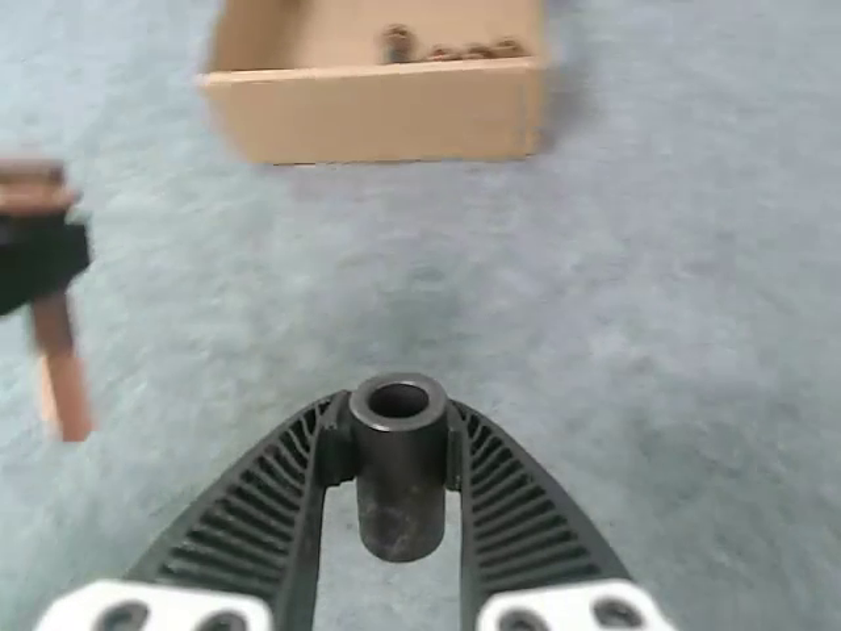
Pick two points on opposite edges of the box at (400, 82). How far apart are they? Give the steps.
True size ≈ 18.5 cm
Opposite edges: (200, 82), (542, 82)
Size in the image = 542 - 200 = 342 px
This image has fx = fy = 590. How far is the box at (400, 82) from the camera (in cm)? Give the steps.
Distance = focal length × true size / size in the image = 590 × 18.5 / 342 = 31.9 cm
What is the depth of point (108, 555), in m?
0.275
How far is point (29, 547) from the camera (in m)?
0.281
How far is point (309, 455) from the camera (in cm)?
10.9
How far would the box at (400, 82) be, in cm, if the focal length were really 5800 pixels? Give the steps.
Distance = focal length × true size / size in the image = 5800 × 18.5 / 342 = 313.7 cm
